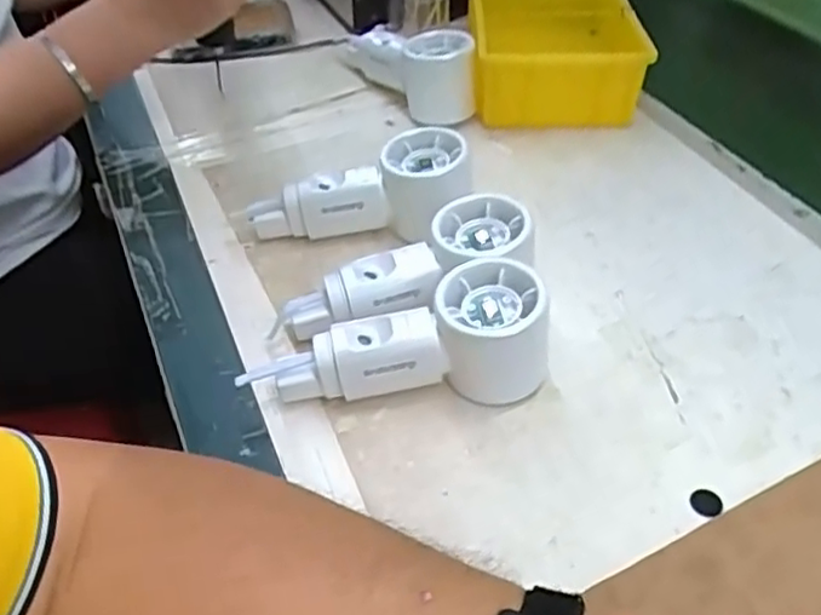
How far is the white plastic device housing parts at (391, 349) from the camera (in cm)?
40.2
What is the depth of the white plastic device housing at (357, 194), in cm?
51.5
